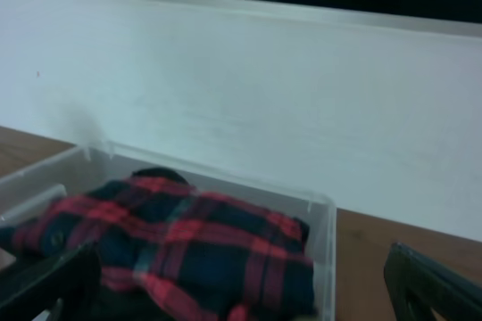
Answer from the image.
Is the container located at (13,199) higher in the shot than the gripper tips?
Yes.
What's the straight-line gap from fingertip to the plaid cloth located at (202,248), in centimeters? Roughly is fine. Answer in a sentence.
The separation between the fingertips and the plaid cloth located at (202,248) measures 15 cm.
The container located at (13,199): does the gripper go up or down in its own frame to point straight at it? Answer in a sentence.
For pointing at the container located at (13,199), the required vertical shift in the gripper's own frame is down.
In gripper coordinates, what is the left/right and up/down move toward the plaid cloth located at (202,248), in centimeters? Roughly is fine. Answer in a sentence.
The sideways and vertical offset from the gripper's axis to the plaid cloth located at (202,248) is 3 cm to the left and 10 cm down.
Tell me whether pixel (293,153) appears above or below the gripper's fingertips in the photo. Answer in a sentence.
Pixel (293,153) appears above the gripper's fingertips in the photo.
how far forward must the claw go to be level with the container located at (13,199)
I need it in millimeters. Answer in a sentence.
The approach-axis offset between the TCP and the container located at (13,199) is 223 mm.
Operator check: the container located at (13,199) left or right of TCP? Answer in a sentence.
To bring the tool in line with the container located at (13,199), nudge it left.
